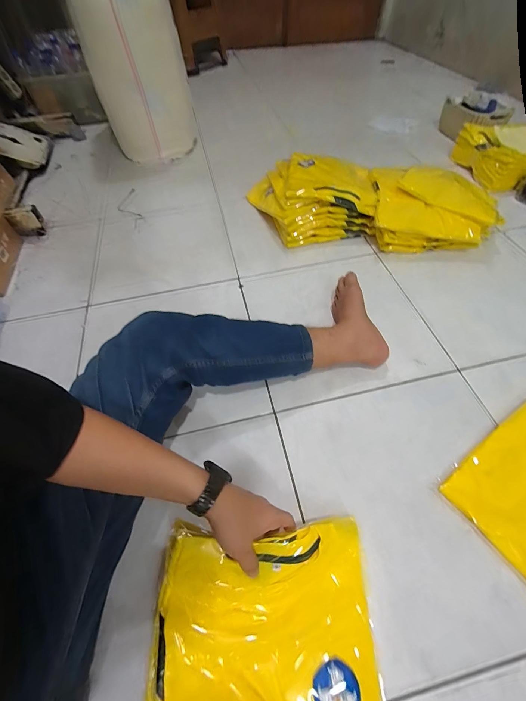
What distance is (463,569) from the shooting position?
0.422 m

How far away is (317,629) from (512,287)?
0.816 meters

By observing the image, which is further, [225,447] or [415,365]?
[415,365]

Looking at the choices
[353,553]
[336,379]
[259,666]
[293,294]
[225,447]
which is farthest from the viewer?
[293,294]

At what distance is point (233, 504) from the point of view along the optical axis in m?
0.365

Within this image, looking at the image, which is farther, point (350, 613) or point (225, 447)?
point (225, 447)

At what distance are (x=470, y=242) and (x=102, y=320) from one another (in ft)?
3.204

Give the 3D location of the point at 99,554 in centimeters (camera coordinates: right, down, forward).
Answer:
(-20.6, 25.8, 37.0)

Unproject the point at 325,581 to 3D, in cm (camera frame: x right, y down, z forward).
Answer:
(8.5, 31.8, 40.1)

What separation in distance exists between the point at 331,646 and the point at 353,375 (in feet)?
1.372

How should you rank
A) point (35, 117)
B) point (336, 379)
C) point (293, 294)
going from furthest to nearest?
point (35, 117), point (293, 294), point (336, 379)

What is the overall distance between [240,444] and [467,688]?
0.426 metres

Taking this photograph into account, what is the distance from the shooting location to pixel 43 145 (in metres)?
1.175

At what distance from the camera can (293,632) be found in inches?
14.67

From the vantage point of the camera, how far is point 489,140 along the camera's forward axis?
3.328 feet

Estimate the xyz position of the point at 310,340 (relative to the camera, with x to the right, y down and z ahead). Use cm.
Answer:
(8.9, -1.9, 55.2)

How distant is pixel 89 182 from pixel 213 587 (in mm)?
1315

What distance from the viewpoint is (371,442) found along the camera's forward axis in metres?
0.539

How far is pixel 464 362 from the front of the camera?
62.5cm

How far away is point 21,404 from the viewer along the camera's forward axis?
29.6cm

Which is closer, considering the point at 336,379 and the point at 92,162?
the point at 336,379

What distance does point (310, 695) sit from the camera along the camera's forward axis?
34.6 centimetres

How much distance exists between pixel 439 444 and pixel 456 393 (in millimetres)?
120
